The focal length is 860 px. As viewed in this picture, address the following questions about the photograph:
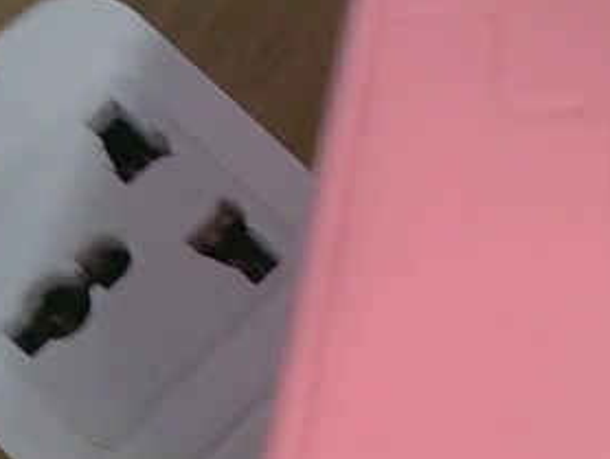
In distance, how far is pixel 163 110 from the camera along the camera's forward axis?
0.360 feet

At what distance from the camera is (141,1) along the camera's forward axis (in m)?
0.15

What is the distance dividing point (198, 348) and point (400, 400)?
0.05 metres

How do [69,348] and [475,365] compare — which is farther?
[69,348]

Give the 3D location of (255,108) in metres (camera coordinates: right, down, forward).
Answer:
(-0.008, -0.019, 0.144)

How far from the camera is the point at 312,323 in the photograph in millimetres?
55

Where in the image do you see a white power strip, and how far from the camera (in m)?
(69, 260), 0.103 m

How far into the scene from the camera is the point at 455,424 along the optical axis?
0.169ft

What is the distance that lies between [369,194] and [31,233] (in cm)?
5.7

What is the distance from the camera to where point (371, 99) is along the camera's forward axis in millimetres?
63

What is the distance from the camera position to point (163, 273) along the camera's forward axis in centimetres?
10.2

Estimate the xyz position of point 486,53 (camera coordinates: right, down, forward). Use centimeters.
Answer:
(1.3, -1.3, 6.5)

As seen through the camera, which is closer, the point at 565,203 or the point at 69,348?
the point at 565,203

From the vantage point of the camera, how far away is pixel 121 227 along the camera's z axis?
0.10m

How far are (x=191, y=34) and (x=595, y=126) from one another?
3.86 inches

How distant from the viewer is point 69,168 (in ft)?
0.35
